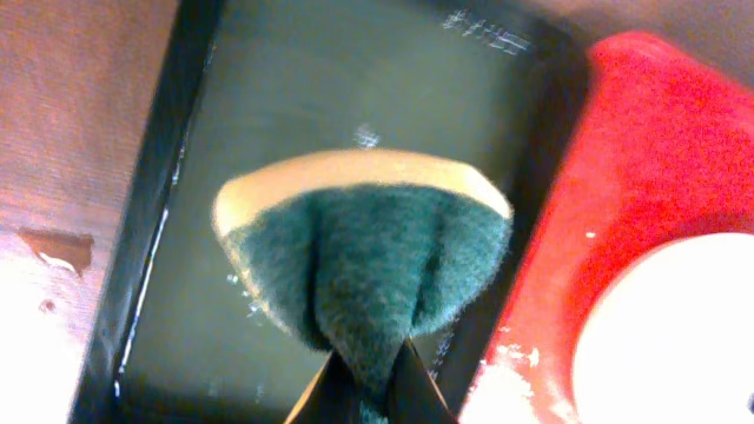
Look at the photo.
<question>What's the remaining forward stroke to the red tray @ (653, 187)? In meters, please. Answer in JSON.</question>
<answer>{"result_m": 0.168}</answer>
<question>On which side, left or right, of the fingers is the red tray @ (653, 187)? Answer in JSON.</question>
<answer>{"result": "right"}</answer>
